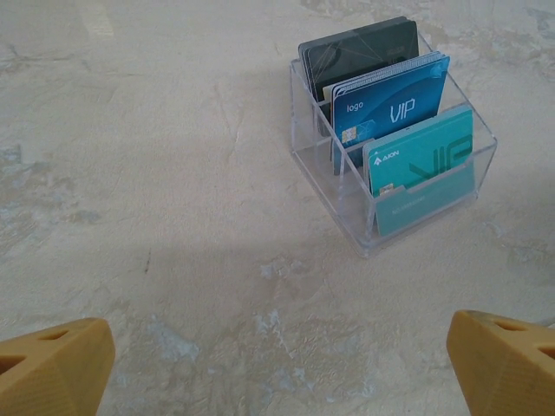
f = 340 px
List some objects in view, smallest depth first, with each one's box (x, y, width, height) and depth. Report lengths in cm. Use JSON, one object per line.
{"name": "clear acrylic card holder", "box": [290, 59, 207, 198], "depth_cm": 20.2}
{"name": "blue plastic card", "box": [331, 52, 119, 122], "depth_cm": 20.8}
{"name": "black plastic card", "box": [298, 16, 121, 85], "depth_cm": 21.1}
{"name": "teal plastic card", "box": [363, 105, 112, 131], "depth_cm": 21.3}

